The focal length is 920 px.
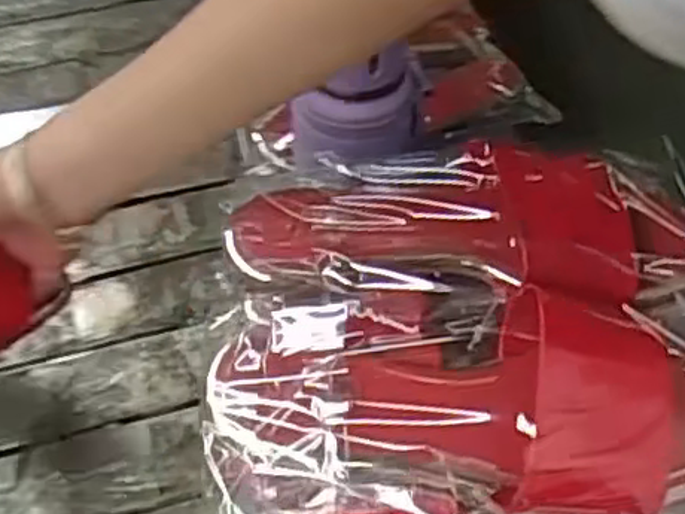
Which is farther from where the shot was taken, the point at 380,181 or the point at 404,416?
the point at 380,181

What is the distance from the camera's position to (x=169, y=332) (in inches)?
28.21

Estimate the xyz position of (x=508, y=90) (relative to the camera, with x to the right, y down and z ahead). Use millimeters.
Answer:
(145, -146, 791)

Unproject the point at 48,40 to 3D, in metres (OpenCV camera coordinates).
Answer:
(-0.305, -0.224, 0.938)

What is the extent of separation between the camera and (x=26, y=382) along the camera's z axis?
699 mm

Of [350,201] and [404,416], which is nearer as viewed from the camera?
[404,416]

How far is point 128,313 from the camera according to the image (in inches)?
28.65

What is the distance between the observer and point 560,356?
384 millimetres

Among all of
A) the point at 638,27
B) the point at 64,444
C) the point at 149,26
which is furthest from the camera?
the point at 149,26

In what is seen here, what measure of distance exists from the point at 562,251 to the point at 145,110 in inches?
8.02

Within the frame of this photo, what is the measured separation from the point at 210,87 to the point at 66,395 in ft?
1.163

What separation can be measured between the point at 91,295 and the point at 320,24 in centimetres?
41.6

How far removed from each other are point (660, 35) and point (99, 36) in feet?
2.470

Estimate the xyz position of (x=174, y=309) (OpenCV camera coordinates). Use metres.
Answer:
(-0.132, 0.041, 0.731)

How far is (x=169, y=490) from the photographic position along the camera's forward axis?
64.7 centimetres

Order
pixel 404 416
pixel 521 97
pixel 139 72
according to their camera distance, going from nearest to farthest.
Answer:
pixel 404 416, pixel 139 72, pixel 521 97

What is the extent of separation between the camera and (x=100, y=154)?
438 mm

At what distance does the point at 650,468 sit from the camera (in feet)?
1.209

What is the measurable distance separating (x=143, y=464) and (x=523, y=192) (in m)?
0.365

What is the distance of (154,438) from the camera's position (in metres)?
0.668

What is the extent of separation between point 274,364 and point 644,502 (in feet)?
0.521

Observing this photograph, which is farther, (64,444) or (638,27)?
(64,444)

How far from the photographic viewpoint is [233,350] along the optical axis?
394mm
